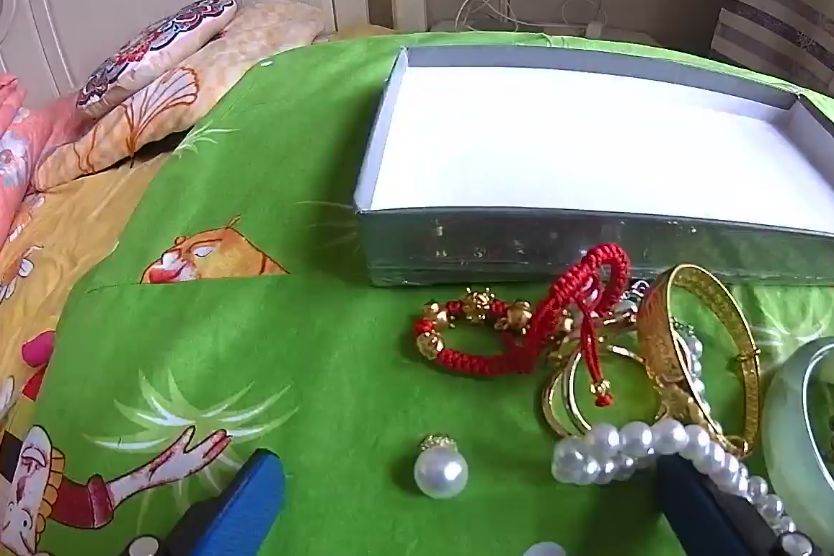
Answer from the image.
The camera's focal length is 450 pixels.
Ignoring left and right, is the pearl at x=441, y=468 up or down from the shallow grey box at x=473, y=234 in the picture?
Down.
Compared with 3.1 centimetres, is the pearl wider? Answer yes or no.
No.
